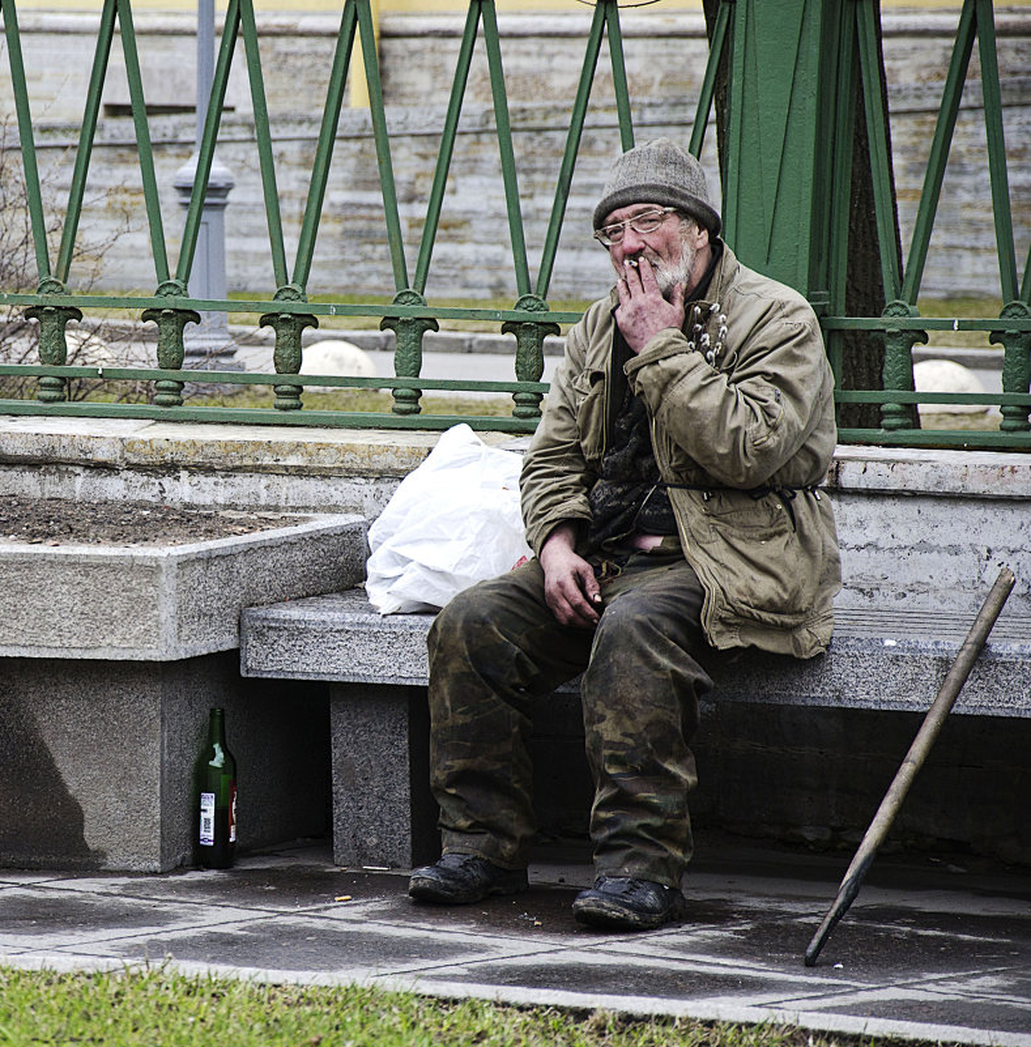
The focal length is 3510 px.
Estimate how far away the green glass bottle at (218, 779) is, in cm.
869.5
